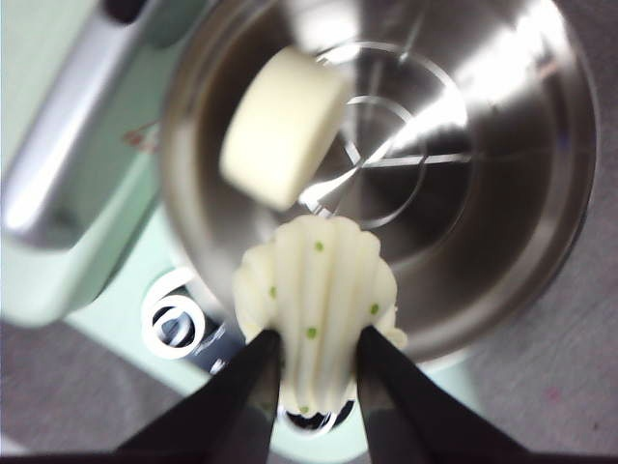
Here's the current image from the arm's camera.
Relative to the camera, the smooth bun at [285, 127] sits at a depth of 0.165 m.
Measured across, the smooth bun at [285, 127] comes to 0.042 m.
